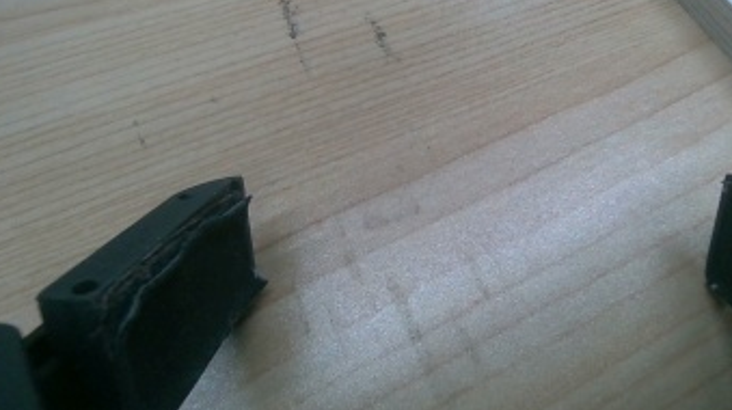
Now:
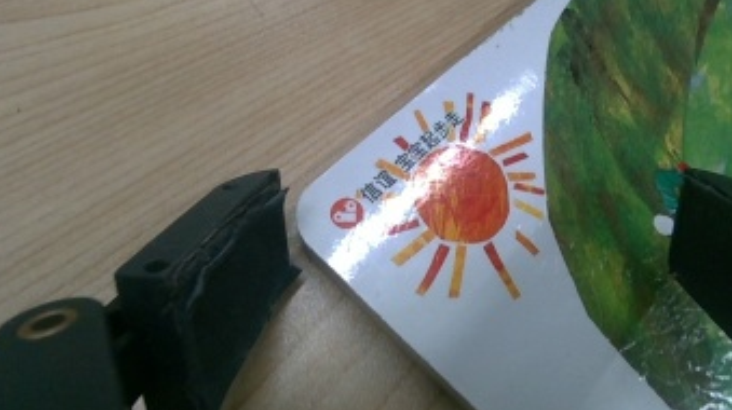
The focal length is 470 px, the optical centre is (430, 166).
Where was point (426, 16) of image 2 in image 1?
out of view
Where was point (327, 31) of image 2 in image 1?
out of view
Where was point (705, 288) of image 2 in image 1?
on the gripper
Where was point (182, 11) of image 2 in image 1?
out of view
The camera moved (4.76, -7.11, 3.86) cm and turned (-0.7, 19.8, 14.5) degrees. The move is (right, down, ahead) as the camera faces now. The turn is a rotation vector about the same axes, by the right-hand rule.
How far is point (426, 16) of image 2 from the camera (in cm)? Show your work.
Match in image 1: out of view, so can't triangulate
Depth by eye ~ 14.3 cm
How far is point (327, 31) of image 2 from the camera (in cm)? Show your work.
Match in image 1: out of view, so can't triangulate
Depth by eye ~ 13.4 cm
